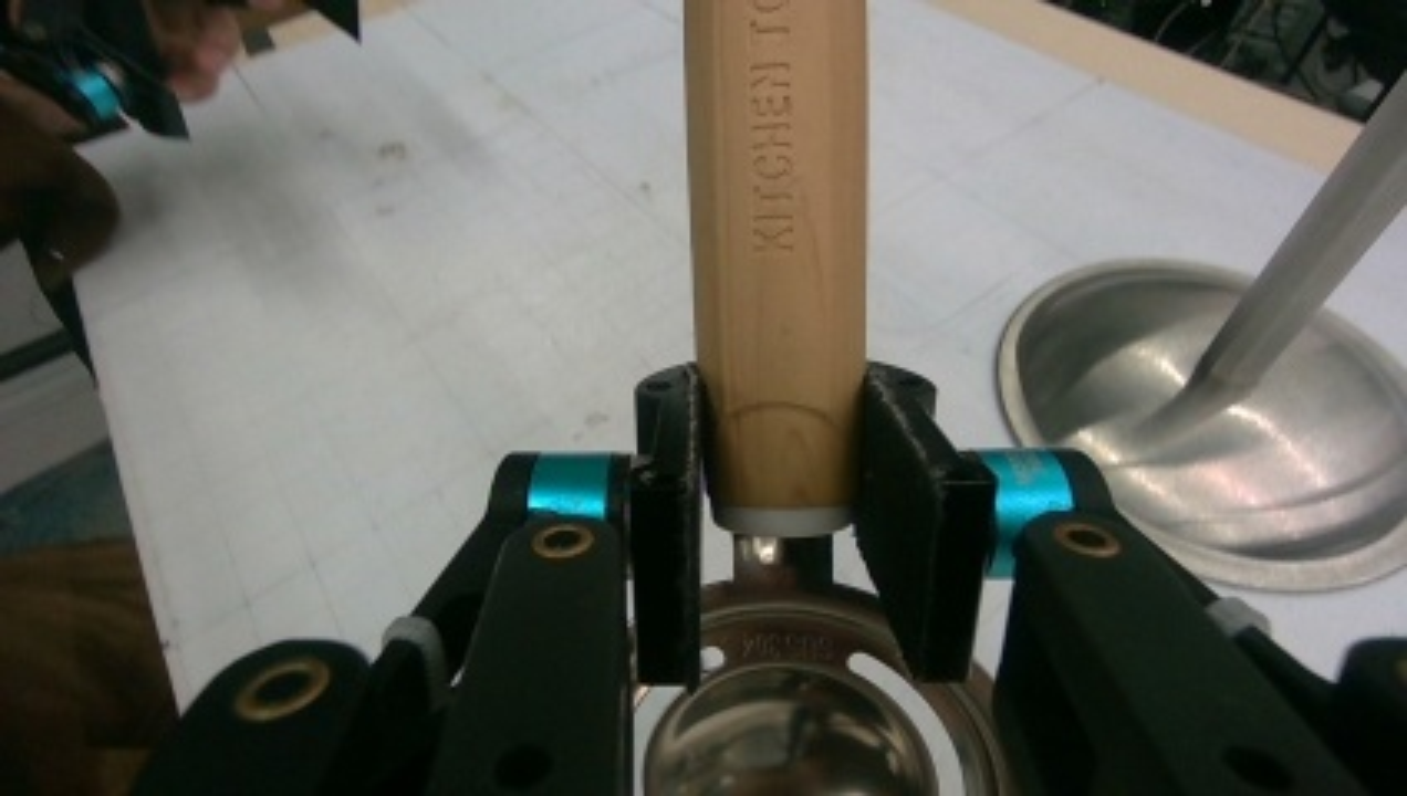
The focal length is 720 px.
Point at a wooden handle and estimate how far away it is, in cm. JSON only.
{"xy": [774, 51], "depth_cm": 9.1}
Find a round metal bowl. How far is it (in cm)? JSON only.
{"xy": [1269, 489], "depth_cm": 23.5}
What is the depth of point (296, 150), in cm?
41.7
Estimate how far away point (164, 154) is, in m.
0.43
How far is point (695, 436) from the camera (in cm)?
8.9
